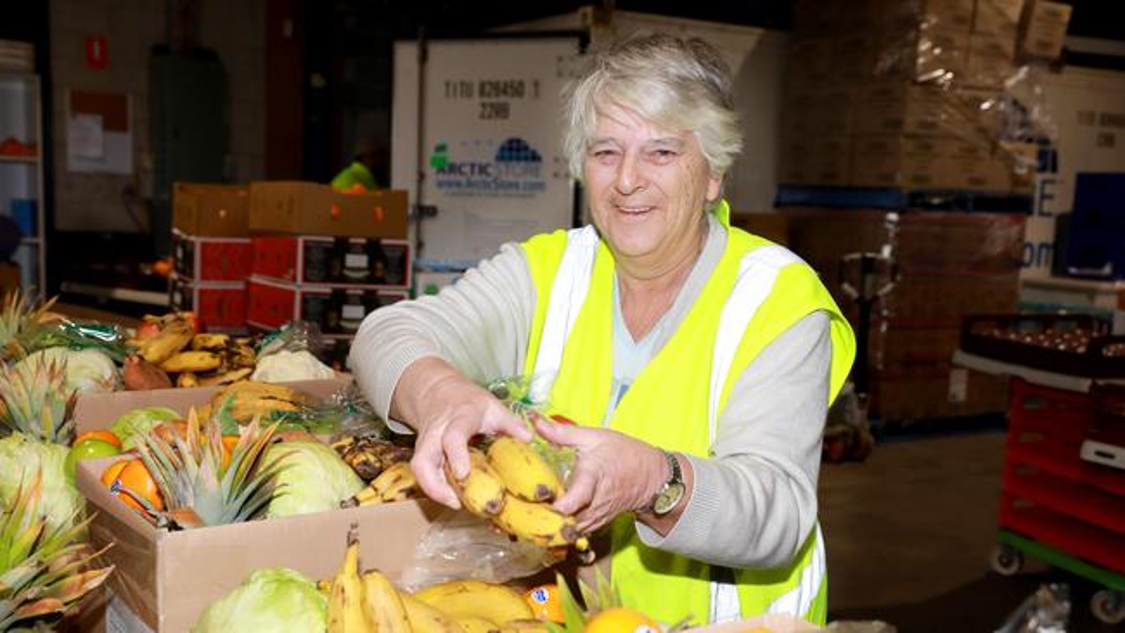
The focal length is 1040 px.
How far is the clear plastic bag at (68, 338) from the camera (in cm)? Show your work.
Edge pixels: (23, 334), (129, 347)
Physical size ≈ 25.8 cm
Size in pixels = √((129 - 23)² + (347 - 334)²) = 107 px
Depth = focal length · physical size / size in pixels = 1040 · 25.8 / 107 = 250.8 cm
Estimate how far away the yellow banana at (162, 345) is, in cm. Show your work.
Edge pixels: (143, 359), (189, 328)
Physical size ≈ 13.5 cm
Size in pixels = √((189 - 143)² + (359 - 328)²) = 55 px
Depth = focal length · physical size / size in pixels = 1040 · 13.5 / 55 = 255.3 cm
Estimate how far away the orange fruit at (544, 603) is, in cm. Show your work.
Edge pixels: (550, 584), (550, 621)
Physical size ≈ 5.0 cm
Size in pixels = 621 - 584 = 37 px
Depth = focal length · physical size / size in pixels = 1040 · 5.0 / 37 = 140.5 cm
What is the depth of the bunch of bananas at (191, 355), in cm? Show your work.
Edge pixels: (126, 363), (257, 358)
Physical size ≈ 32.1 cm
Size in pixels = √((257 - 126)² + (363 - 358)²) = 131 px
Depth = focal length · physical size / size in pixels = 1040 · 32.1 / 131 = 254.8 cm
